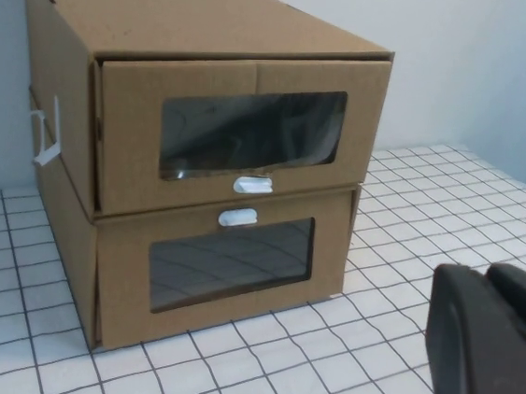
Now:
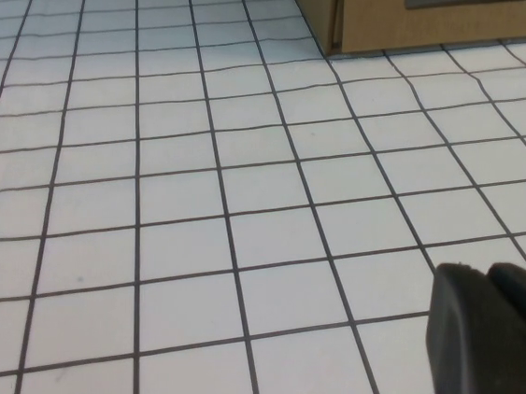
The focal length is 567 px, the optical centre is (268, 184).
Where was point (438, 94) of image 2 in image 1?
[179, 386]
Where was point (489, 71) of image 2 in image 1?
[219, 354]
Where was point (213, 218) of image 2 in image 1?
out of view
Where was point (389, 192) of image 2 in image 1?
out of view
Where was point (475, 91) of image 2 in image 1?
[207, 378]
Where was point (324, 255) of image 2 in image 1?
out of view
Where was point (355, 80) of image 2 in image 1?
[114, 378]
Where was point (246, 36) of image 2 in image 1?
[20, 332]
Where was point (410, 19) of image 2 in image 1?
[157, 319]
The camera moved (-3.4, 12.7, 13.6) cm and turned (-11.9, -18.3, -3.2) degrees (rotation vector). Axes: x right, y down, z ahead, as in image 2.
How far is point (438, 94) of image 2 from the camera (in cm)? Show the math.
Match in image 1: (179, 386)
Lens distortion: small
Without the rotation = (179, 386) rotated by (11.9, 18.3, 3.2) degrees = (355, 260)
Shift in y = 260 - 94 = 166 px
Pixels from centre = 260 - 184 = 76 px
Depth = (focal length * move down - pixels from centre * move ahead) / shift = (567 * 12.7 - 76 * 13.6) / 166 = (7200.9 - 1033.6) / 166 = 6167.3 / 166 = 37.2 cm
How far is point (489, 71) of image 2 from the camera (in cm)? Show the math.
Match in image 1: (219, 354)
Lens distortion: small
Without the rotation = (219, 354) rotated by (11.9, 18.3, 3.2) degrees = (395, 235)
Shift in y = 235 - 71 = 164 px
Pixels from centre = 235 - 184 = 51 px
Depth = (focal length * move down - pixels from centre * move ahead) / shift = (567 * 12.7 - 51 * 13.6) / 164 = (7200.9 - 693.6) / 164 = 6507.3 / 164 = 39.7 cm
